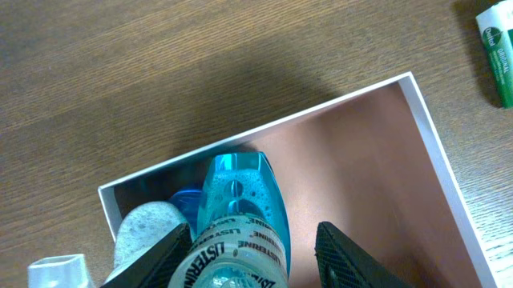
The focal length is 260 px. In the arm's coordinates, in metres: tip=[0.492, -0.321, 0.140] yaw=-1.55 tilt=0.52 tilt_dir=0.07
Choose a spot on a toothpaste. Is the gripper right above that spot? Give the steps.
Toothpaste: at (494, 19)
Going straight down, the gripper lands at: (254, 236)
Gap right in the image ~ 0.195 m
Gap up in the image ~ 0.147 m
Image right, in the arm's axes = (cos(yaw), sin(yaw)) = (cos(-1.55), sin(-1.55)) = (0.021, -1.000)
Image up, in the arm's axes = (-sin(yaw), cos(yaw)) = (1.000, 0.021)
Move = gap right * image right + gap up * image up = 0.195 * (0.021, -1.000) + 0.147 * (1.000, 0.021) = (0.151, -0.192) m
Target = tip + move = (0.492, -0.321) + (0.151, -0.192) = (0.643, -0.513) m
Length of the move = sqrt(0.151**2 + (-0.192)**2) = 0.244 m
Lined up (within 0.02 m)? 0.244 >= 0.02, so no
